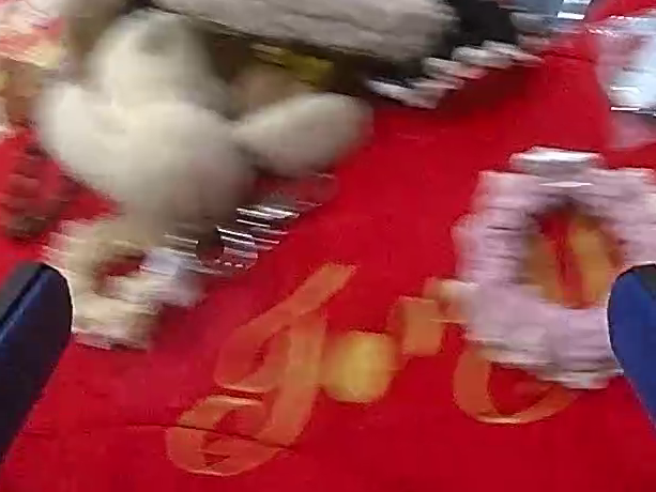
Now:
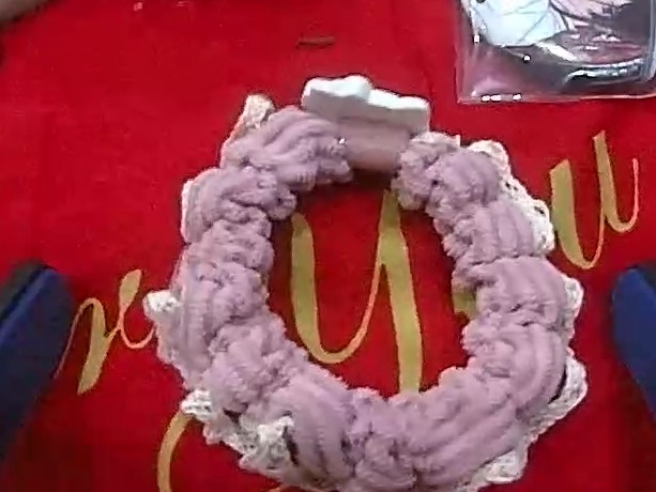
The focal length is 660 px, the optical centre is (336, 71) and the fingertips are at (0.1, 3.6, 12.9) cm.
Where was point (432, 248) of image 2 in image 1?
[609, 235]
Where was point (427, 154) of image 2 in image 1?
[594, 183]
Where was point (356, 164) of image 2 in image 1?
[556, 195]
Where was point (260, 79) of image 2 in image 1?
[490, 161]
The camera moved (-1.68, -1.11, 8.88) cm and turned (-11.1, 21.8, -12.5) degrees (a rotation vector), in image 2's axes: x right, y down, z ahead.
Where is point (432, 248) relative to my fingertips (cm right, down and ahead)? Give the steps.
In image 1: (609, 235)
Lens distortion: too large to triangulate
Depth by eye ≈ 11.1 cm
Right of the camera = (x - centre x) * depth / focal length = (432 - 336) * 11.1 / 660 = 1.6 cm
Down from the camera = (y - centre y) * depth / focal length = (248 - 71) * 11.1 / 660 = 3.0 cm
Offset = (right, down, depth) - fingertips = (1.6, 3.0, 11.1) - (0.1, 3.6, 12.9) = (1.5, -0.6, -1.8) cm
Between the fingers? maybe
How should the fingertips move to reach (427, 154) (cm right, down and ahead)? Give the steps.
In image 1: (594, 183)
Lens distortion: too large to triangulate
Depth by eye ≈ 11.1 cm
Right of the camera = (x - centre x) * depth / focal length = (427 - 336) * 11.1 / 660 = 1.5 cm
Down from the camera = (y - centre y) * depth / focal length = (154 - 71) * 11.1 / 660 = 1.4 cm
Offset = (right, down, depth) - fingertips = (1.5, 1.4, 11.1) - (0.1, 3.6, 12.9) = (1.4, -2.2, -1.8) cm
Between the fingers? no
